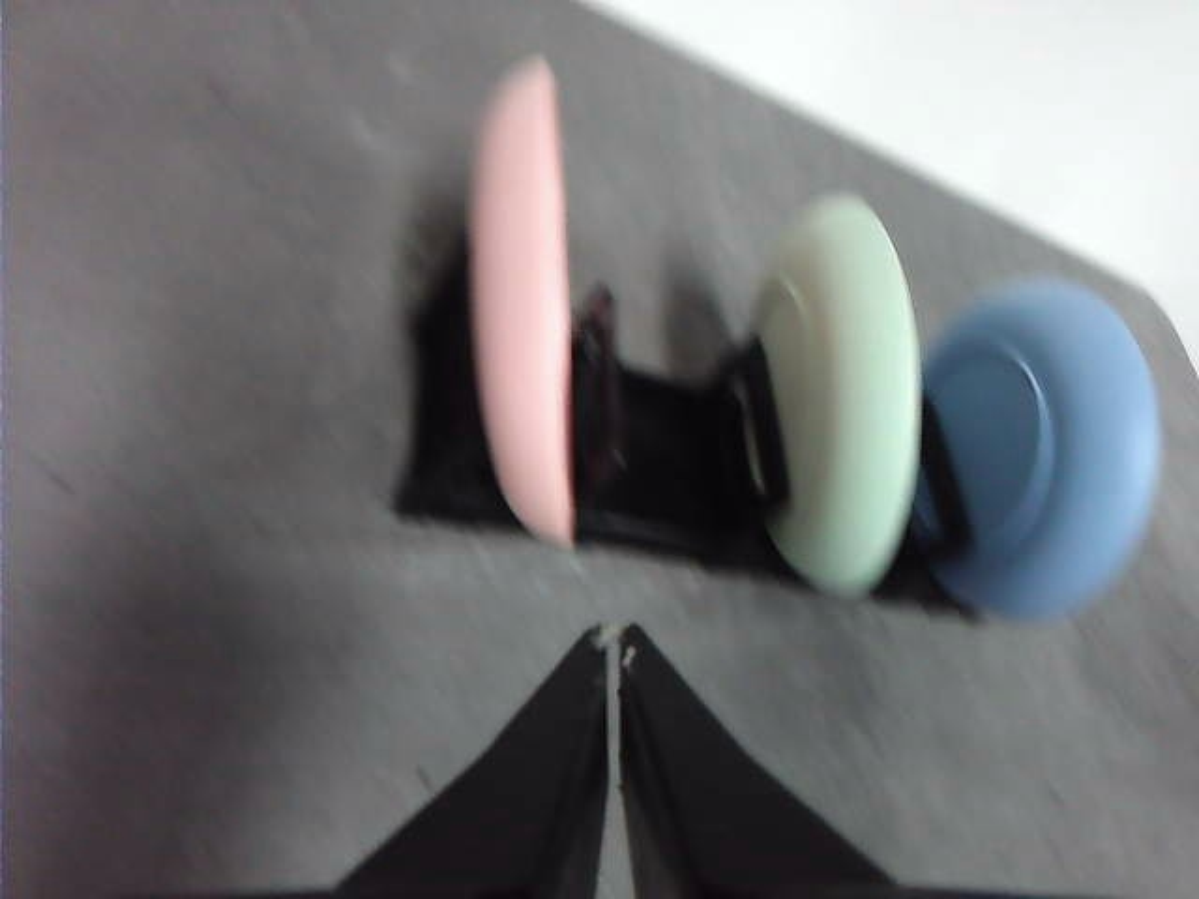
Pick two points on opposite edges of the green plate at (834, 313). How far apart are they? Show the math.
Actual size: about 18.6 cm
Opposite edges: (833, 197), (849, 594)
Size in the image = sqrt((849 - 833)^2 + (594 - 197)^2) = 397 px
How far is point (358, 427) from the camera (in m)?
0.40
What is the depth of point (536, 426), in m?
0.28
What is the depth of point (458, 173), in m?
0.52
